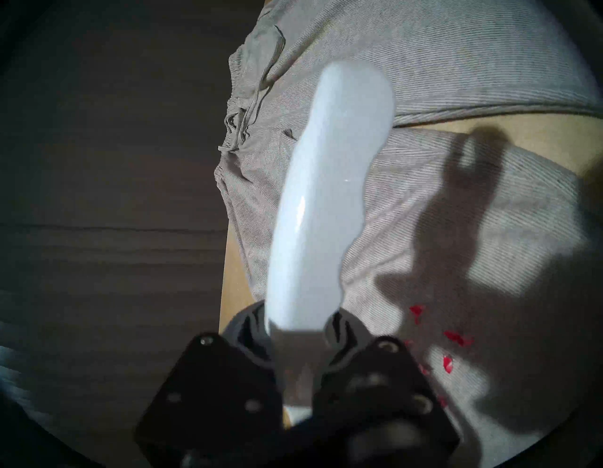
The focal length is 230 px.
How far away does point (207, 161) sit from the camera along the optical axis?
1.005 m

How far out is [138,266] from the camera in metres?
1.001

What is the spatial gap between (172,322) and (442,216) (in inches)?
55.34

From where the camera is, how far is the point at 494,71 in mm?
82

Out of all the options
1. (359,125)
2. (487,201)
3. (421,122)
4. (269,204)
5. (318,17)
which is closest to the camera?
(359,125)

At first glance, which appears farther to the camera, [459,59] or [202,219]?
[202,219]

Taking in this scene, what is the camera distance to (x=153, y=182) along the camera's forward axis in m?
0.928

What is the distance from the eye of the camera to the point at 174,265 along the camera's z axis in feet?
3.559

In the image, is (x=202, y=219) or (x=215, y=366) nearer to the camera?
(x=215, y=366)

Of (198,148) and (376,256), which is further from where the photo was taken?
(198,148)

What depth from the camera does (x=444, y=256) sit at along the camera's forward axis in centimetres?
11.0

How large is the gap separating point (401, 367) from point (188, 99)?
1.113 m

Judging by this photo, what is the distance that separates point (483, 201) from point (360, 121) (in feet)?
0.252

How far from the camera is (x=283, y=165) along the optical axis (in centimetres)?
25.9

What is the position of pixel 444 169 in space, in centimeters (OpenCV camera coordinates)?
(7.5, -3.2, 11.0)

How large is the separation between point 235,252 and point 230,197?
118 mm

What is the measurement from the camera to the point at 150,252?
39.65 inches

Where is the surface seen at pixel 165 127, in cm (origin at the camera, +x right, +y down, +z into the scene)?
(-54.8, -42.8, 87.6)

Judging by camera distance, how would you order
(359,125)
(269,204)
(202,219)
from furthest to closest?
(202,219) > (269,204) > (359,125)

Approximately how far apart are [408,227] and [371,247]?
0.029m

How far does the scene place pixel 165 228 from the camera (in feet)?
3.331

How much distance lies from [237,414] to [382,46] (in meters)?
0.205

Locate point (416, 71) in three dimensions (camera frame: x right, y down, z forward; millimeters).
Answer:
(69, -94, 119)
